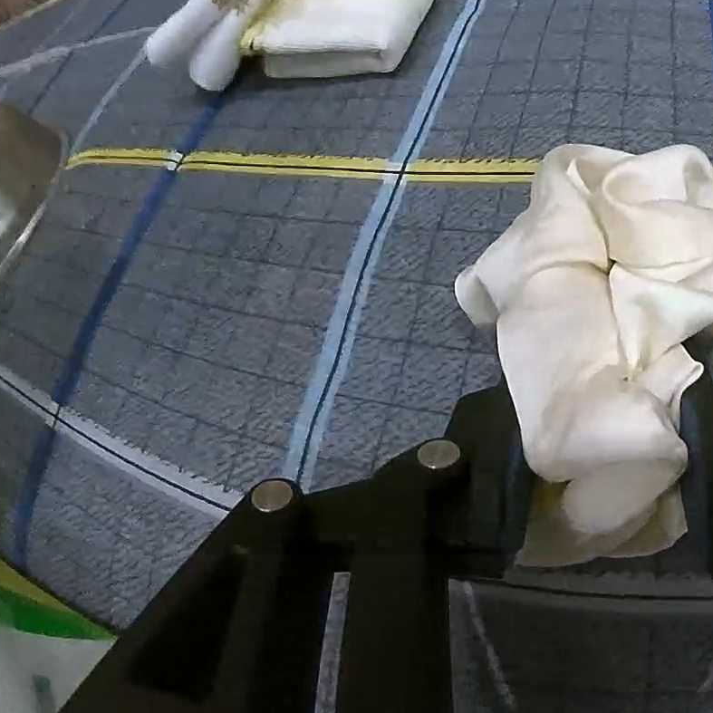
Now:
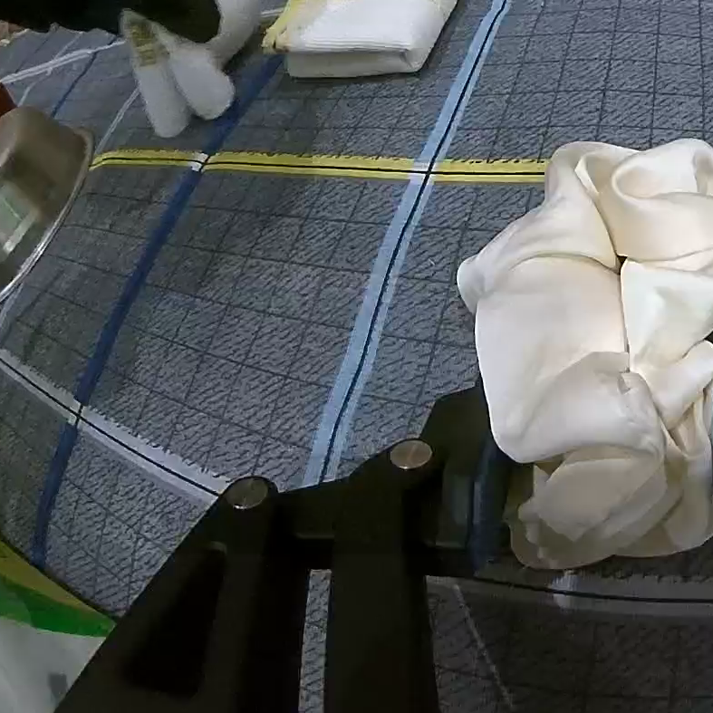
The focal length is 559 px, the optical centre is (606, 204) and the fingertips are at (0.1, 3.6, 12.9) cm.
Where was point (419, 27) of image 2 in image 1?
[395, 27]
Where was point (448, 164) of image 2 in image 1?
[421, 164]
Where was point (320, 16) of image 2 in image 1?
[297, 16]
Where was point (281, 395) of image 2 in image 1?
[257, 395]
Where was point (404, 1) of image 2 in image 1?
[381, 1]
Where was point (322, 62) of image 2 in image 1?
[299, 62]
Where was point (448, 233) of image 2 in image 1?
[420, 234]
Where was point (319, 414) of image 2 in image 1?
[295, 414]
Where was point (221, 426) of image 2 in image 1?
[198, 426]
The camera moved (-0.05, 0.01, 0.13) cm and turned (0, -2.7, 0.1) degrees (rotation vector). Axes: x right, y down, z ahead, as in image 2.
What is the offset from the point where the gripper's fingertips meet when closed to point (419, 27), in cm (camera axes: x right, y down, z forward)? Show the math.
In image 1: (395, 27)
Lens distortion: too large to triangulate
Estimated depth: about 19.5 cm
Right of the camera: about -7.0 cm
Down from the camera: about -6.7 cm
From the fingertips = (right, down, depth) - fingertips = (-7.0, -6.7, 19.5) - (0.1, 3.6, 12.9) = (-7.1, -10.3, 6.6) cm
Between the fingers? no
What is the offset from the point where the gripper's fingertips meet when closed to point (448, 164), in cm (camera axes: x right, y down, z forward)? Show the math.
In image 1: (421, 164)
Lens distortion: small
With the camera's turn undone = (421, 164) rotated by (0, 2.7, -0.1) degrees = (450, 165)
Shift in x = 450 - 448 = 2 px, too small to triangulate
Estimated depth: about 16.9 cm
Right of the camera = (x - centre x) * depth / focal length = (448 - 606) * 16.9 / 559 = -4.8 cm
Down from the camera = (y - centre y) * depth / focal length = (164 - 204) * 16.9 / 559 = -1.2 cm
From the fingertips = (right, down, depth) - fingertips = (-4.8, -1.2, 16.9) - (0.1, 3.6, 12.9) = (-4.9, -4.8, 4.0) cm
Between the fingers? no
